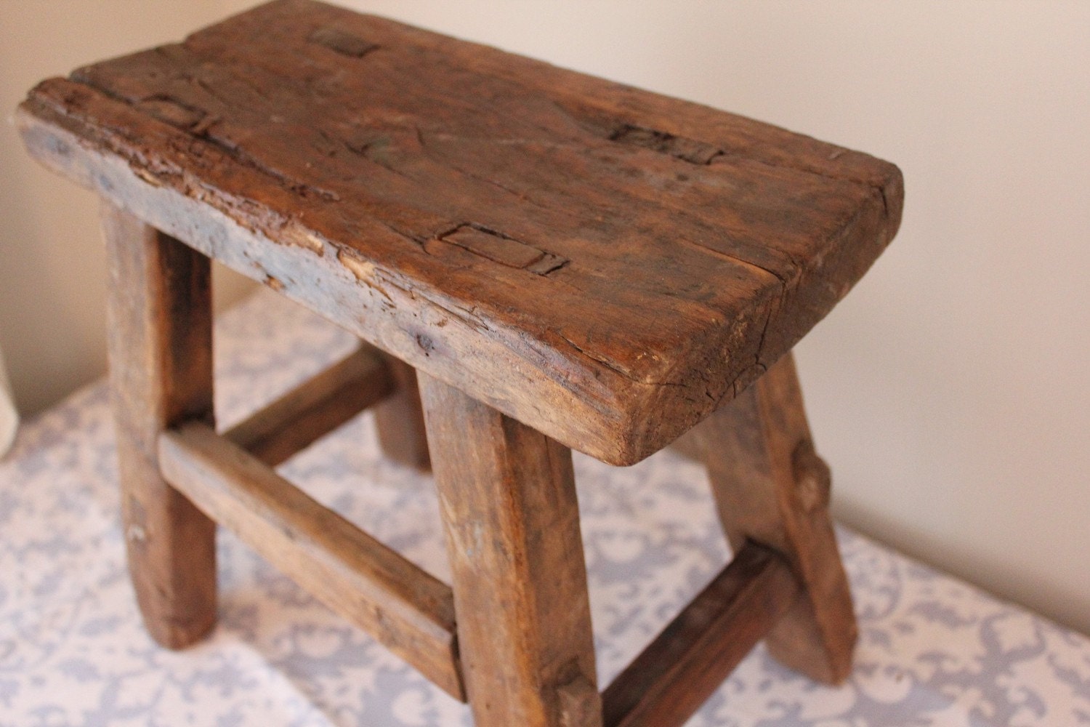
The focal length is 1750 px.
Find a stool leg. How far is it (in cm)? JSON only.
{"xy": [152, 406], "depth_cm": 81.7}
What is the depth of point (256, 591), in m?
0.930
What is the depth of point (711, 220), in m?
0.670
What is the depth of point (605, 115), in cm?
74.3
